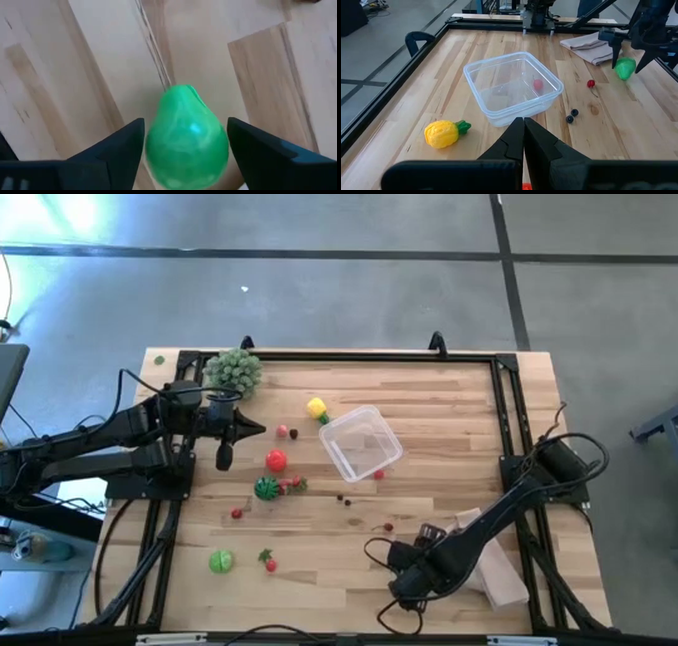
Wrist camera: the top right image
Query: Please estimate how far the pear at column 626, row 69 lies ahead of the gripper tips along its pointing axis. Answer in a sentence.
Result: The along-axis distance from the fingertips to the pear at column 626, row 69 works out to 13.4 in.
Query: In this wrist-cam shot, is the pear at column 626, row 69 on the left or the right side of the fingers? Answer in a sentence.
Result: Compared with the jaws, the pear at column 626, row 69 is off to the right.
